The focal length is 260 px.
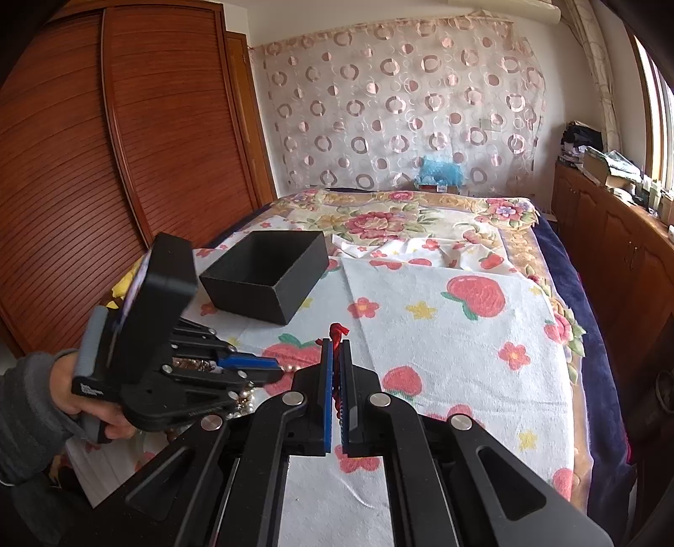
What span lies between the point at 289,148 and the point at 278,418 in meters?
2.421

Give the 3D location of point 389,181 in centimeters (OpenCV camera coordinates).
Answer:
(43.9, -84.3, 199.7)

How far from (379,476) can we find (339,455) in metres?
0.035

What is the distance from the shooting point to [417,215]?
1.139m

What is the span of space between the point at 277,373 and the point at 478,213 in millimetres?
1199

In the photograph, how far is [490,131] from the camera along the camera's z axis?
1413 millimetres

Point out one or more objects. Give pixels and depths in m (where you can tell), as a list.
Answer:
- wooden wardrobe (105,147)
- open black box (266,274): 0.386 m
- red cord bracelet (337,331)
- wooden cabinet (611,236)

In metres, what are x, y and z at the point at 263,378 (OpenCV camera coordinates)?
(-0.062, 0.082, 0.206)

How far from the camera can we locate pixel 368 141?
184.4cm

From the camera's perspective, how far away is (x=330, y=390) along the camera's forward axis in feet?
0.283

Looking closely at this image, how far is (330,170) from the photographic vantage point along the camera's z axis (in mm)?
2114

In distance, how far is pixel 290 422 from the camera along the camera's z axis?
72 millimetres

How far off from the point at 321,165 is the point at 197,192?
52.85 inches

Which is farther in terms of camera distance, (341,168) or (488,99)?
(341,168)

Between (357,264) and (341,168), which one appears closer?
(357,264)

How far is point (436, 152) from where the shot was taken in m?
1.721

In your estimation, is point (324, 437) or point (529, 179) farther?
point (529, 179)

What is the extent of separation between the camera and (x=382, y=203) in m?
1.291
